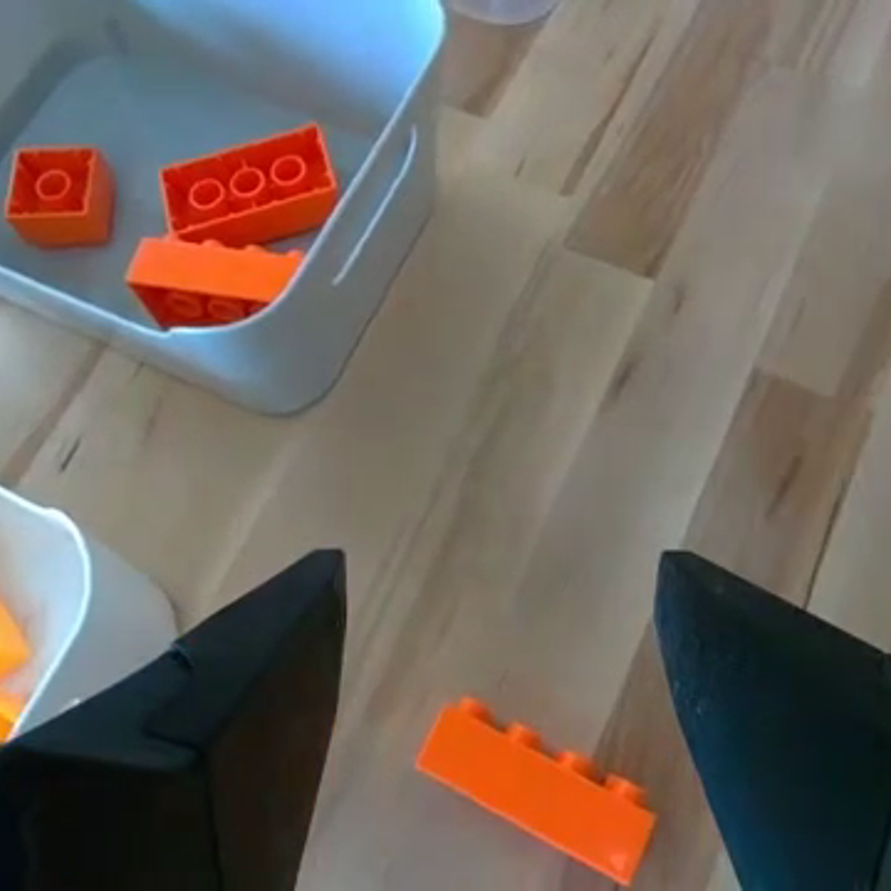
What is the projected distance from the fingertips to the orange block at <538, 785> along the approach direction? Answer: About 78 millimetres.
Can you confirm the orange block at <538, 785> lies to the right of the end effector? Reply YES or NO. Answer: YES.
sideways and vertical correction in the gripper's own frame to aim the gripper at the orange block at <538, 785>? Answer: Right 16 millimetres, then down 104 millimetres.
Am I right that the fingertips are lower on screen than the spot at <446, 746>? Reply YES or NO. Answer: NO.
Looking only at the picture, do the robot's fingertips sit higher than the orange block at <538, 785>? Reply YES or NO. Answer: YES.
